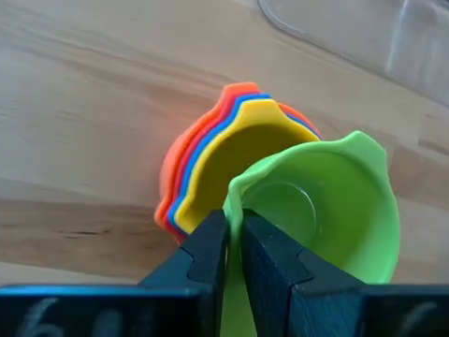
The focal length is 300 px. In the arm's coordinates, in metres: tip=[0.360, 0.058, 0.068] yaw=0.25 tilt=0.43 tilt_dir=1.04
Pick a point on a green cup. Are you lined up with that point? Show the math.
Green cup: at (315, 187)
Where the gripper would land: (183, 196)
Gap right in the picture ≈ 0.038 m
Gap up in the picture ≈ 0.012 m
Picture right, in the arm's axes = (cos(yaw), sin(yaw)) = (cos(0.25), sin(0.25)) = (0.969, 0.247)
Picture up, in the arm's axes = (-sin(yaw), cos(yaw)) = (-0.247, 0.969)
Move = gap right × picture right + gap up × picture up = 0.038 × (0.969, 0.247) + 0.012 × (-0.247, 0.969) = (0.034, 0.021) m
Goal = tip + move = (0.360, 0.058) + (0.034, 0.021) = (0.394, 0.079) m
Length of the move = √(0.034² + 0.021²) = 0.040 m
Lined up (within 0.02 m)? 0.040 ≥ 0.02, so no
